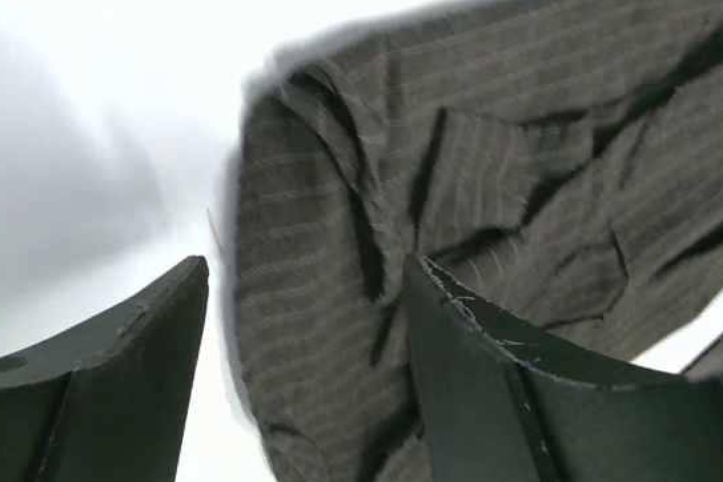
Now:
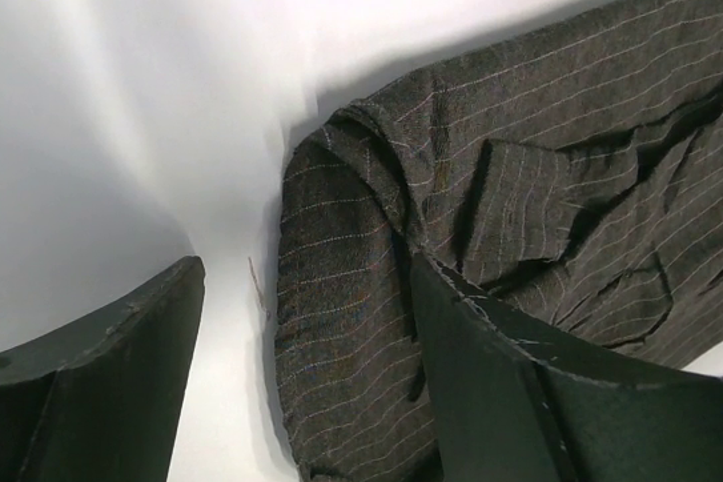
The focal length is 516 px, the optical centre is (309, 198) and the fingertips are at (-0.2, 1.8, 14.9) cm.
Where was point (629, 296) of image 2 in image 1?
[586, 272]
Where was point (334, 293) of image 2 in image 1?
[292, 248]
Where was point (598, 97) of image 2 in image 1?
[552, 73]
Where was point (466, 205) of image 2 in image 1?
[423, 170]
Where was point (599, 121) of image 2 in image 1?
[555, 97]
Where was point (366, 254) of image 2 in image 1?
[323, 210]
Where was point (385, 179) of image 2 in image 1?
[338, 134]
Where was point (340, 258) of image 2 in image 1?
[296, 213]
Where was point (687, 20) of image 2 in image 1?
[639, 4]
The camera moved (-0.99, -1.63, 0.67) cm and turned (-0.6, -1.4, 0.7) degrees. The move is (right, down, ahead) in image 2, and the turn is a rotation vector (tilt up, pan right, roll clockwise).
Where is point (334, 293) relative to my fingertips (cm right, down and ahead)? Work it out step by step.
Match in image 1: (292, 248)
Lens distortion: small
Without the rotation = (292, 248) rotated by (0.6, 1.4, -0.7) degrees = (305, 243)
Shift in y = 243 - 293 = -50 px
Pixels from centre = 243 - 198 = 45 px
Depth = (focal length * move down - pixels from centre * move ahead) / shift = (516 * (-1.63) - 45 * 0.67) / (-50) = (-841.08 - 30.15) / (-50) = -871.23 / (-50) = 17.4 cm
Right of the camera = (x - centre x) * depth / focal length = (334 - 309) * 17.4 / 516 = 0.8 cm
Down from the camera = (y - centre y) * depth / focal length = (293 - 198) * 17.4 / 516 = 3.2 cm
From the fingertips = (right, down, depth) - fingertips = (0.8, 3.2, 17.4) - (-0.2, 1.8, 14.9) = (1.0, 1.4, 2.5) cm
Between the fingers? no
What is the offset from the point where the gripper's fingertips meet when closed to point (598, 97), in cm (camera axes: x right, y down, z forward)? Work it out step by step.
Match in image 1: (552, 73)
Lens distortion: small
Without the rotation = (552, 73) rotated by (0.6, 1.4, -0.7) degrees = (567, 63)
Shift in y = 63 - 97 = -34 px
Pixels from centre = 63 - 198 = -135 px
Depth = (focal length * move down - pixels from centre * move ahead) / shift = (516 * (-1.63) - (-135) * 0.67) / (-34) = (-841.08 - (-90.45)) / (-34) = -750.63 / (-34) = 22.1 cm
Right of the camera = (x - centre x) * depth / focal length = (598 - 309) * 22.1 / 516 = 12.4 cm
Down from the camera = (y - centre y) * depth / focal length = (97 - 198) * 22.1 / 516 = -4.3 cm
From the fingertips = (right, down, depth) - fingertips = (12.4, -4.3, 22.1) - (-0.2, 1.8, 14.9) = (12.6, -6.1, 7.2) cm
Between the fingers? no
